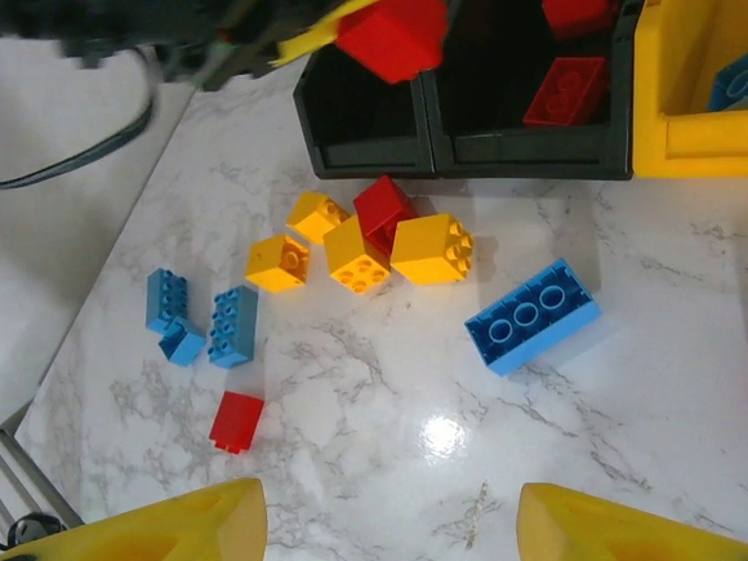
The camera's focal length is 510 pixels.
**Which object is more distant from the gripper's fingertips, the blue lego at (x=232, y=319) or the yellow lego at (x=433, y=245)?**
blue lego

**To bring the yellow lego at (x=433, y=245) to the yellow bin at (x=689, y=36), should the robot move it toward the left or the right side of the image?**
right

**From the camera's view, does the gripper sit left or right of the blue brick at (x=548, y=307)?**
left

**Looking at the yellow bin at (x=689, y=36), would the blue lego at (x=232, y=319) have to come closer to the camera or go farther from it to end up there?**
closer

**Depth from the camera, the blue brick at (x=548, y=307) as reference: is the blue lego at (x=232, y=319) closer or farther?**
farther

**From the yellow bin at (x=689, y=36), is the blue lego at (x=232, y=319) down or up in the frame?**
down

